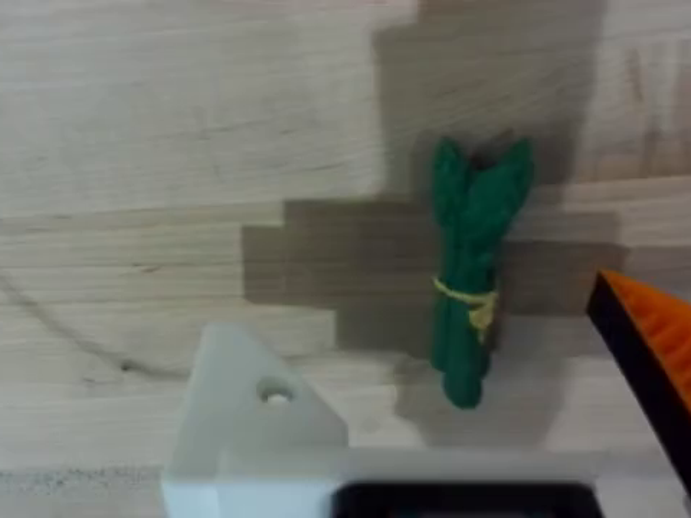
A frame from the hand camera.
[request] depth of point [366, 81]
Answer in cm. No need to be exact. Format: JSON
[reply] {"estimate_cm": 18}
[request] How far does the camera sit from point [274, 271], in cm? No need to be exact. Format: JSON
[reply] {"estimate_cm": 21}
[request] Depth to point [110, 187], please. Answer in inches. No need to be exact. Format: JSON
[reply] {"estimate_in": 8}
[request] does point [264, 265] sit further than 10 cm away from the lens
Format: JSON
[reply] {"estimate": true}
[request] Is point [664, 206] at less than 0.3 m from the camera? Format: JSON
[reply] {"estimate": true}
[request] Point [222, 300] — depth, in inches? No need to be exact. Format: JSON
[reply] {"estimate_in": 9}
